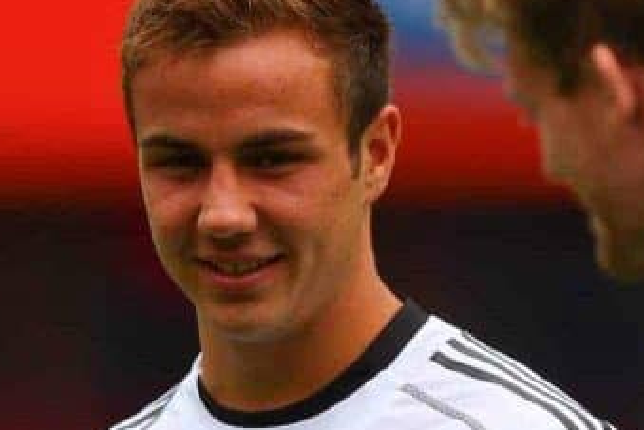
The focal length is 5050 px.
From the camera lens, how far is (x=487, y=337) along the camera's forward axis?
26266mm

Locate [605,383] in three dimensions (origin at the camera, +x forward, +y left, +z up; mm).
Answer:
(26955, -1512, -898)

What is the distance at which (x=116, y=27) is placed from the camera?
2210 centimetres

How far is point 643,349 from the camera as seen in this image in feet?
88.4

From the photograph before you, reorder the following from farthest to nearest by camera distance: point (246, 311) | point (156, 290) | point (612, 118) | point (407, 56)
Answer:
1. point (156, 290)
2. point (407, 56)
3. point (246, 311)
4. point (612, 118)

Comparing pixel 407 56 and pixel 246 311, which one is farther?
pixel 407 56

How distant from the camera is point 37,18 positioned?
2228cm

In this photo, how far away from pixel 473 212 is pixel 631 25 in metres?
20.6

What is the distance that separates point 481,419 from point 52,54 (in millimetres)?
15225

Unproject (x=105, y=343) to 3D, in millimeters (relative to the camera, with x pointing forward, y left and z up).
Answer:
(27101, 1161, -688)

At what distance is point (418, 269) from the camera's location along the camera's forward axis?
2657 centimetres

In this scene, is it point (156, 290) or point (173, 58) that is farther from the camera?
point (156, 290)

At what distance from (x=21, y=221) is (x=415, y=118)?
13.1ft

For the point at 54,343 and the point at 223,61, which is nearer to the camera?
the point at 223,61

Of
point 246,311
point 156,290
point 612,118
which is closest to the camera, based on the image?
point 612,118

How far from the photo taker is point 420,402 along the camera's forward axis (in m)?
7.33

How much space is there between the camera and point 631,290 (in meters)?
26.5

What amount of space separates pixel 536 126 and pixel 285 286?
1.64 meters

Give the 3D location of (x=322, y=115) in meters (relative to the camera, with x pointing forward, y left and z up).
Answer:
(7.45, 0.00, 0.15)

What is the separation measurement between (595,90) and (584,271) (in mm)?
21119

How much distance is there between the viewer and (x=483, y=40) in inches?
233

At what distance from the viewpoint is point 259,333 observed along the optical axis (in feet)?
24.4

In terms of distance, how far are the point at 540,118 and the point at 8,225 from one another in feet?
68.4
